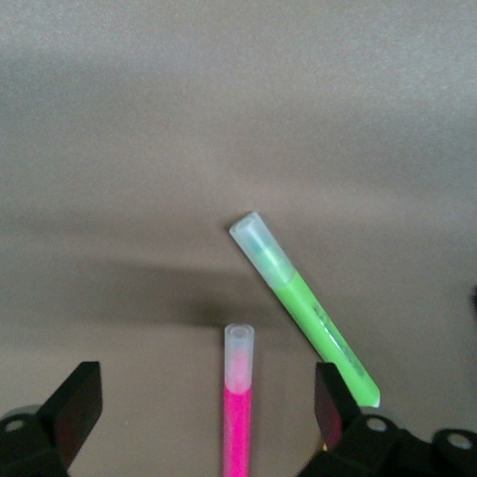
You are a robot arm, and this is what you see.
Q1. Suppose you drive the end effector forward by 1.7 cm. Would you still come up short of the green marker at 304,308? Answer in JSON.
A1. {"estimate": true}

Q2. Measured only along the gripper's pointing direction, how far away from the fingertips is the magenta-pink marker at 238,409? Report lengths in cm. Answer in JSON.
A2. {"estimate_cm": 5.5}

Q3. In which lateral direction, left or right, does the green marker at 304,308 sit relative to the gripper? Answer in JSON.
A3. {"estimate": "right"}

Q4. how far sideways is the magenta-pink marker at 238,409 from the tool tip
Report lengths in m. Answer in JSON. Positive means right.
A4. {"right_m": 0.014}

